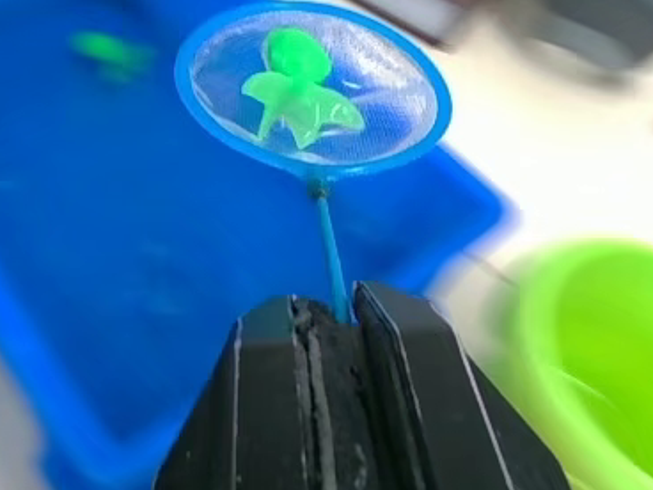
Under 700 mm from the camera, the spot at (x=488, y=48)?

yes

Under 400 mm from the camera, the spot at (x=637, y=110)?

no

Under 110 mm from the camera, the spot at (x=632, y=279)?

no

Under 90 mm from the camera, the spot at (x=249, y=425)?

yes

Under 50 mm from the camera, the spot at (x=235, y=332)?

no

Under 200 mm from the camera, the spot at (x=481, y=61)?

no

